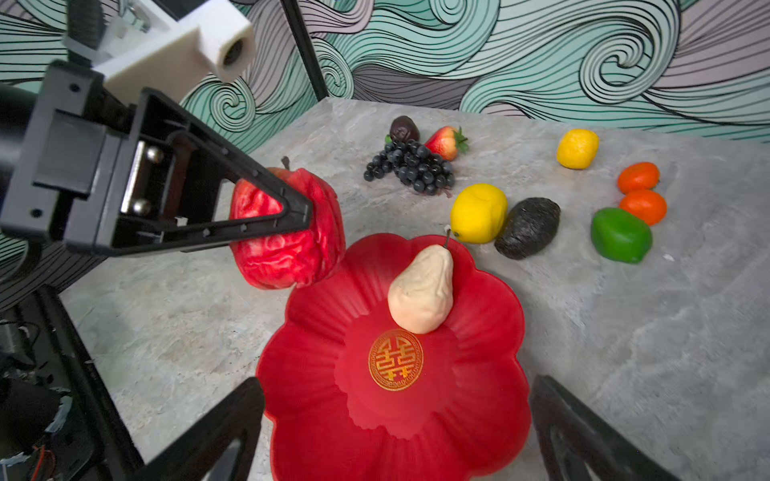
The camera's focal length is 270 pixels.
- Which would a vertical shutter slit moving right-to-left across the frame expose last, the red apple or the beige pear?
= the red apple
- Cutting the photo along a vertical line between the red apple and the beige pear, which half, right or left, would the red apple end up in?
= left
